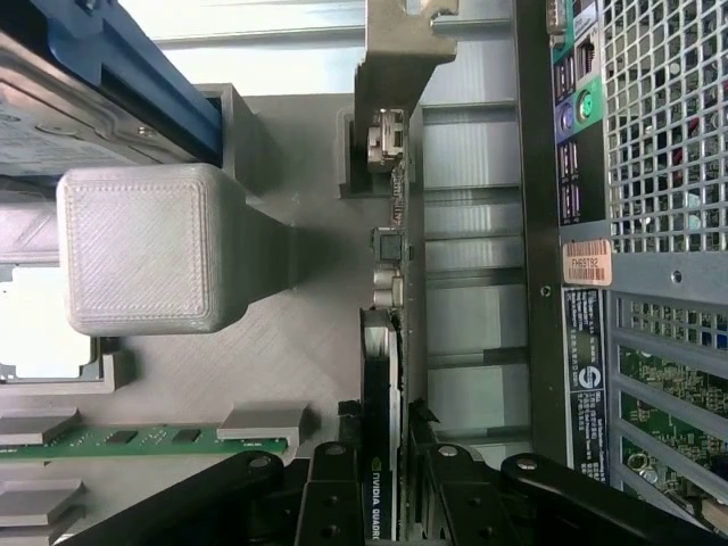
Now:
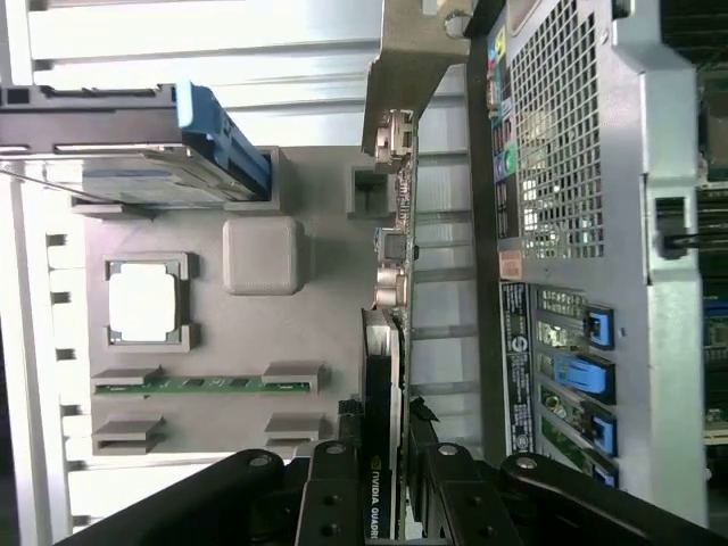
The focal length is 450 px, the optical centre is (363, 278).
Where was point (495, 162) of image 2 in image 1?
[557, 113]
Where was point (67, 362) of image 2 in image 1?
out of view
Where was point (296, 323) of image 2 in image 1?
[269, 348]
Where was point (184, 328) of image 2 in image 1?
[107, 358]
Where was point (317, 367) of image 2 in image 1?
[300, 412]
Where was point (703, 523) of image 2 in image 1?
out of view
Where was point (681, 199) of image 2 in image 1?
out of view
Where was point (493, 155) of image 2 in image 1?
[553, 103]
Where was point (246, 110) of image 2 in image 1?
[196, 46]
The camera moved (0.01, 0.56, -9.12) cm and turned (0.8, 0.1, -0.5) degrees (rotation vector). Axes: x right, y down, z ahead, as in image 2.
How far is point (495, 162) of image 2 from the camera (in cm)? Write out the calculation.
Same point in image 1: (557, 113)
Lens distortion: small
Corrected for the turn = (557, 113) rotated by (-0.8, -0.1, 0.5) degrees = (557, 122)
Shift in x = 557 - 495 = 62 px
Pixels from centre = 557 - 363 = 194 px
Depth = (focal length * move right - pixels from centre * move ahead) / shift = (450 * 0.01 - 194 * (-9.12)) / 62 = (4.5 - (-1769.28)) / 62 = 1773.78 / 62 = 28.6 cm
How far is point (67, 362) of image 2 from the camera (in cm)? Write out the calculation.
Same point in image 1: out of view, so can't triangulate
Estimated depth: about 31.2 cm
